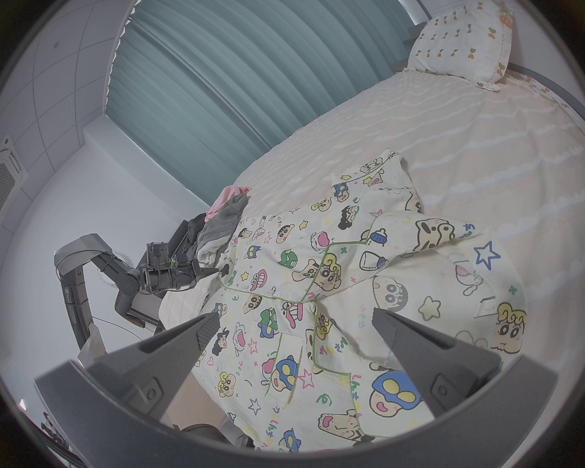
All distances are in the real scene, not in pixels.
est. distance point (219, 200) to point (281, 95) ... 111.2 centimeters
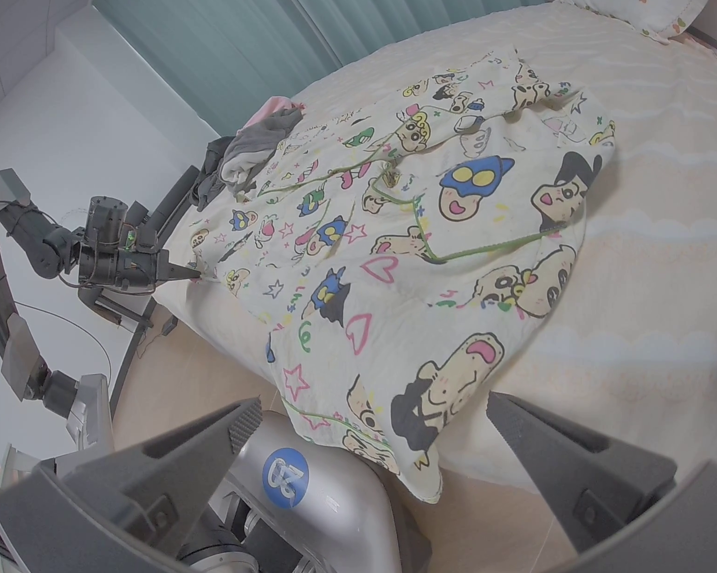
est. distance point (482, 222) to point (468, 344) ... 7.7 centimeters
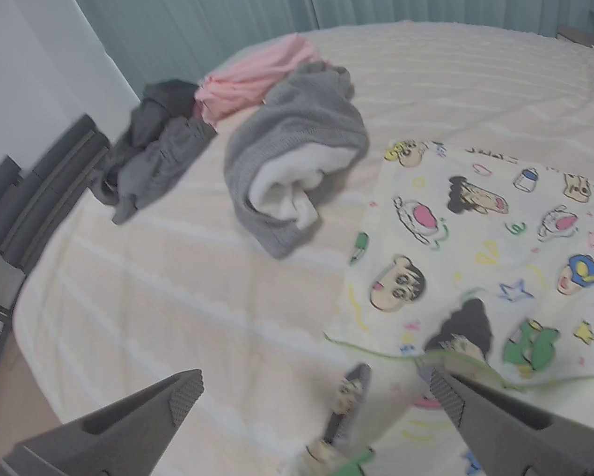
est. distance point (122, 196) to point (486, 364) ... 49.6 centimeters
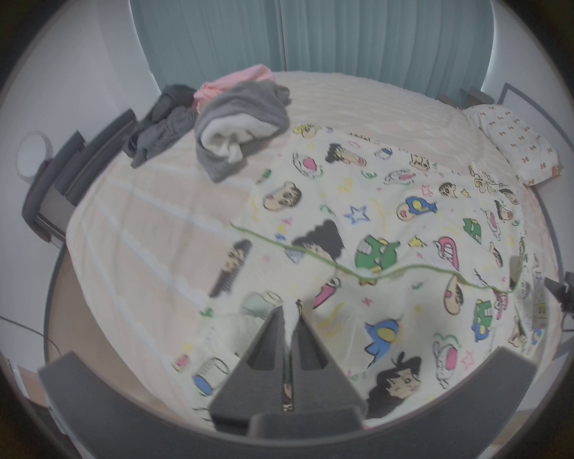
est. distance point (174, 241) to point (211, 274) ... 7.8 centimeters
